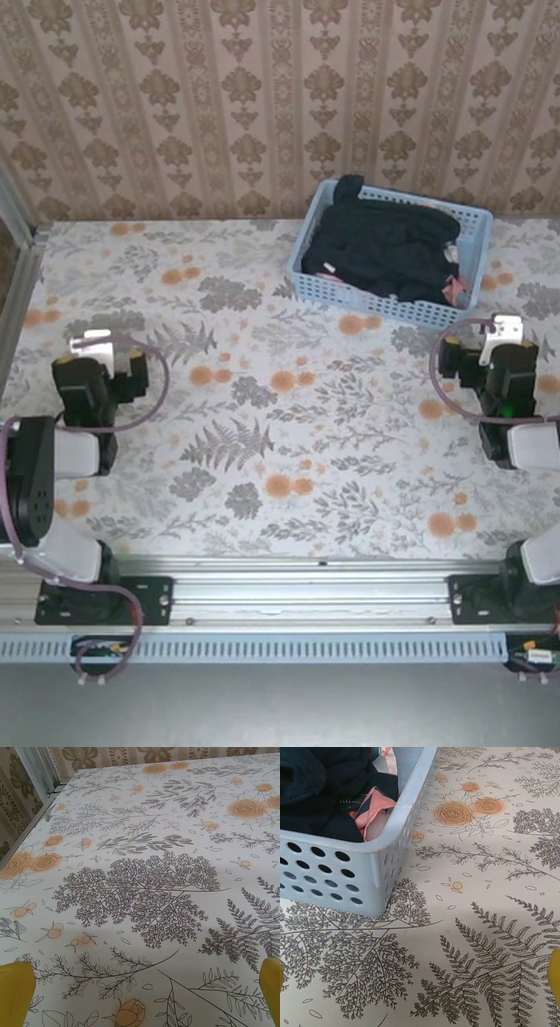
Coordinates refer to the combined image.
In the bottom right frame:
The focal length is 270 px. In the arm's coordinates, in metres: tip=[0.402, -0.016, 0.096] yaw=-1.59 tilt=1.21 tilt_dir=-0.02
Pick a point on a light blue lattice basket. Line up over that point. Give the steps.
Light blue lattice basket: at (293, 857)
Where the gripper would land: (416, 1024)
Gap right in the image: about -0.070 m
Gap up in the image: about 0.075 m
Image right, in the arm's axes = (cos(yaw), sin(yaw)) = (cos(-1.59), sin(-1.59)) = (-0.019, -1.000)
Image up, in the arm's axes = (-sin(yaw), cos(yaw)) = (1.000, -0.019)
Move = gap right * image right + gap up * image up = -0.070 * (-0.019, -1.000) + 0.075 * (1.000, -0.019) = (0.076, 0.069) m
Goal = tip + move = (0.402, -0.016) + (0.076, 0.069) = (0.478, 0.053) m
Distance to move = sqrt(0.076^2 + 0.069^2) = 0.103 m
Lined up to begin with (within 0.02 m)? 0.103 >= 0.02, so no
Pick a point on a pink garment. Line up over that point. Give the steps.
Pink garment: at (370, 808)
Where the gripper would land: (416, 1024)
Gap right in the image: about -0.033 m
Gap up in the image: about 0.139 m
Image right, in the arm's axes = (cos(yaw), sin(yaw)) = (cos(-1.59), sin(-1.59)) = (-0.019, -1.000)
Image up, in the arm's axes = (-sin(yaw), cos(yaw)) = (1.000, -0.019)
Move = gap right * image right + gap up * image up = -0.033 * (-0.019, -1.000) + 0.139 * (1.000, -0.019) = (0.140, 0.030) m
Goal = tip + move = (0.402, -0.016) + (0.140, 0.030) = (0.542, 0.014) m
Distance to move = sqrt(0.140^2 + 0.030^2) = 0.143 m
Lined up to begin with (within 0.02 m)? 0.143 >= 0.02, so no
